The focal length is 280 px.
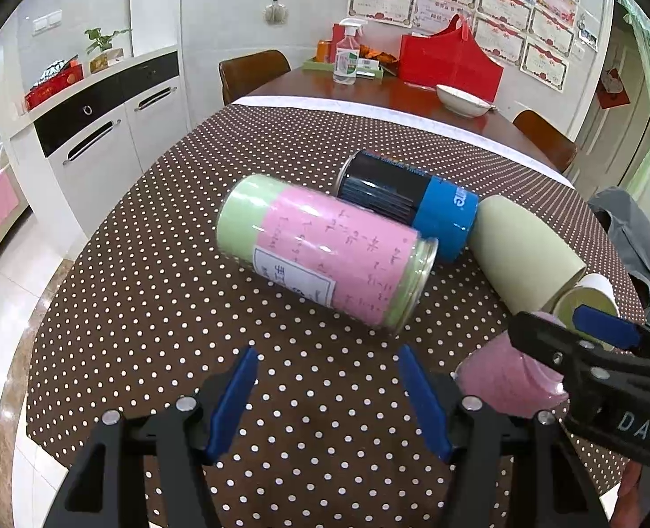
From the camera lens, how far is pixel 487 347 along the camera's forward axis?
13.3 centimetres

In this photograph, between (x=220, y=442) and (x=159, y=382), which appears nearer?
(x=220, y=442)

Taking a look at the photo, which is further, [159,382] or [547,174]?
[547,174]

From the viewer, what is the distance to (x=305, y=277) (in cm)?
15.6

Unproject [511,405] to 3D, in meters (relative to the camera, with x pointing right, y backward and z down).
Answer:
(0.100, -0.107, 0.074)

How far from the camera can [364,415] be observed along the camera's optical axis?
0.471ft

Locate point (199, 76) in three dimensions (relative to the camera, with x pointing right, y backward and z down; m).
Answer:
(-0.654, -1.086, -0.997)

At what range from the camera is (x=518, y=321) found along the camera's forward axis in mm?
106

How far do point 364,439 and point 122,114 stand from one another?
1.30 metres

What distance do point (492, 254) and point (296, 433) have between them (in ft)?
0.63

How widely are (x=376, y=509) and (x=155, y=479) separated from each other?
130 millimetres

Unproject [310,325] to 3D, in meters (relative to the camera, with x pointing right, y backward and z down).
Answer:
(-0.010, -0.182, 0.042)

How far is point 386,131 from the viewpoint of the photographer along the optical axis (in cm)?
41.6

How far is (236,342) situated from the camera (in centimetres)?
16.8

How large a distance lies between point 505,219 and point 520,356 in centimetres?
12.4

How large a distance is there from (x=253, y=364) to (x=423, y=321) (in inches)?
5.28

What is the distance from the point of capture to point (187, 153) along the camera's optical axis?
320 millimetres

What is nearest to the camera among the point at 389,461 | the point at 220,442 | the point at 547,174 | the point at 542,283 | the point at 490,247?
the point at 220,442

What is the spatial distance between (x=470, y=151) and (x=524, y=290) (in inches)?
14.15

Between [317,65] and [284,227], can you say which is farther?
[317,65]

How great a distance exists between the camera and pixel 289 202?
0.16 metres

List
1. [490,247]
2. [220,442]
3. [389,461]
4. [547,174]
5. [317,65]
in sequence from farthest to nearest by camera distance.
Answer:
1. [317,65]
2. [547,174]
3. [490,247]
4. [389,461]
5. [220,442]

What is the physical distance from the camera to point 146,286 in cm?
18.7
